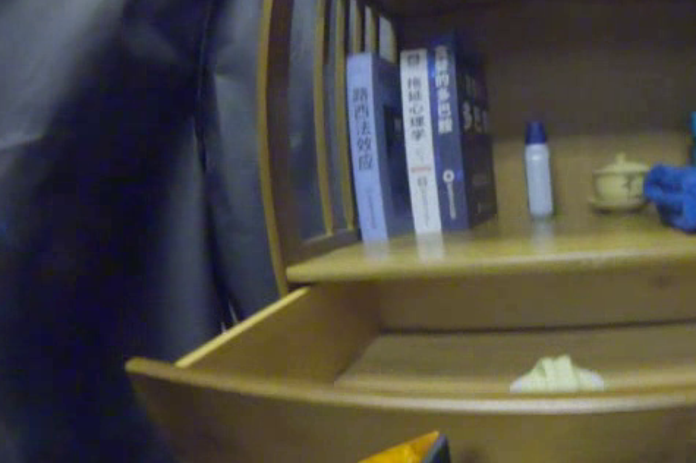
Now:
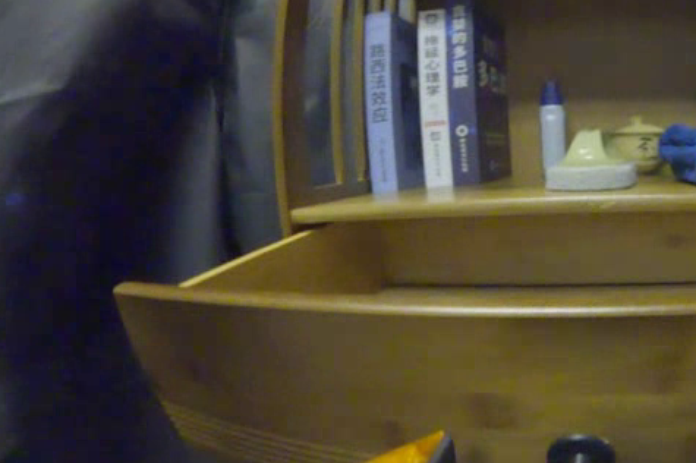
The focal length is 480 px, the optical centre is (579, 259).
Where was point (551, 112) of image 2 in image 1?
[536, 152]
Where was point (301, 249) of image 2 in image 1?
[298, 309]
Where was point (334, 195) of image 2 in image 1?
[326, 247]
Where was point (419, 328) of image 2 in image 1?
[441, 424]
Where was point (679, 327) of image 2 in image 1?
[679, 416]
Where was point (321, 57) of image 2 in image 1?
[302, 95]
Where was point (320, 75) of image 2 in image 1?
[301, 113]
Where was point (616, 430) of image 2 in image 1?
out of view
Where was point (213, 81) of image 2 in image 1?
[193, 119]
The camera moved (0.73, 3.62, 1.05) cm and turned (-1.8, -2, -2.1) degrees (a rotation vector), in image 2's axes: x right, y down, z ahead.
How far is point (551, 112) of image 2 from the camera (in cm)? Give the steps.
Match in image 1: (536, 152)
Lens distortion: too large to triangulate
Estimated depth: about 59.0 cm
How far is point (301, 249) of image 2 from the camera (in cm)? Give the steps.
Match in image 1: (298, 309)
Lens distortion: too large to triangulate
Estimated depth: about 35.3 cm
